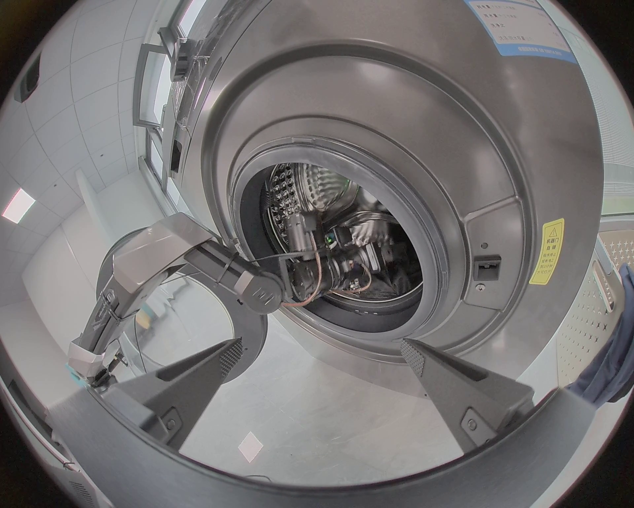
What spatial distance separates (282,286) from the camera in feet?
0.743

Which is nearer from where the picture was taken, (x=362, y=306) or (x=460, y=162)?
(x=460, y=162)

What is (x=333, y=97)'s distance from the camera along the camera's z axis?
0.296 feet

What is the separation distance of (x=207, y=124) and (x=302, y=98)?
139 mm

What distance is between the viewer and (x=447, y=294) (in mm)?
133

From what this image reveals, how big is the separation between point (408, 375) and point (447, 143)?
37.7cm

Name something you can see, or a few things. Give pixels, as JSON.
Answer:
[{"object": "basket", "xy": [594, 310]}]

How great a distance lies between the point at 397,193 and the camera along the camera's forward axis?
109 millimetres

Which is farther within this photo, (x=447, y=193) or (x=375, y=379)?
(x=375, y=379)

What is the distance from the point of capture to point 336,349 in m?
0.377

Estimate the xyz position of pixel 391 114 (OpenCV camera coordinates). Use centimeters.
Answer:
(4.4, -8.5, 8.1)

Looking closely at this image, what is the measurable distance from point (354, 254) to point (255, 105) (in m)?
0.216

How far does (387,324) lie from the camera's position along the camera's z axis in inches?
9.63

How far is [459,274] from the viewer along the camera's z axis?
0.117m

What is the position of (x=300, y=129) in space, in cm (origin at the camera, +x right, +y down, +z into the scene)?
(-1.4, -10.1, 12.0)

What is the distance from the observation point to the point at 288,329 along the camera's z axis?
507mm

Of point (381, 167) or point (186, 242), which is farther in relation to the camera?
point (186, 242)

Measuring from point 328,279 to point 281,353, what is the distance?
0.654m
